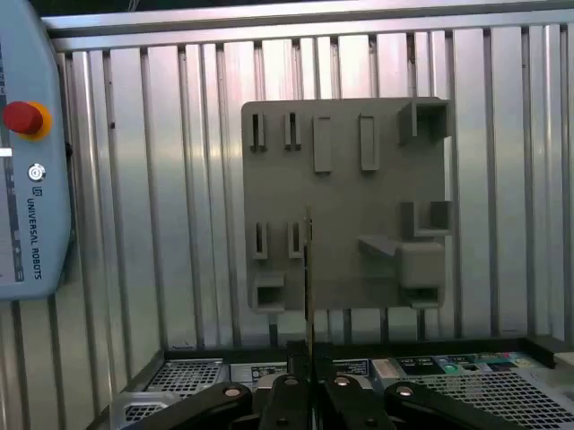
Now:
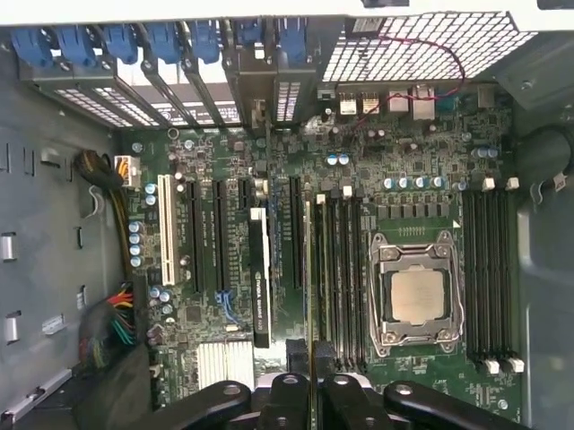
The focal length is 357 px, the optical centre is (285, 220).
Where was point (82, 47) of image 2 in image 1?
out of view
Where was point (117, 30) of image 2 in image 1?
out of view
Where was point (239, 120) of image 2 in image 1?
hidden
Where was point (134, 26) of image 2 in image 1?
out of view
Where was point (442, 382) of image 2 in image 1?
out of view
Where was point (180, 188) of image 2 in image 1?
out of view
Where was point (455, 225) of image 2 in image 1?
out of view
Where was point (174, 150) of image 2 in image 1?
hidden
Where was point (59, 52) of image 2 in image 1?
out of view
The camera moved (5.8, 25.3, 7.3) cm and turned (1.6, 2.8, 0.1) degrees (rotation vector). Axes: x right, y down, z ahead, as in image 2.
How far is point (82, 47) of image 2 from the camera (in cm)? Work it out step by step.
Match in image 1: out of view, so can't triangulate
Estimated depth ≈ 16.2 cm
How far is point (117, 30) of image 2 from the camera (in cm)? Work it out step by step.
Match in image 1: out of view, so can't triangulate
Estimated depth ≈ 15.9 cm
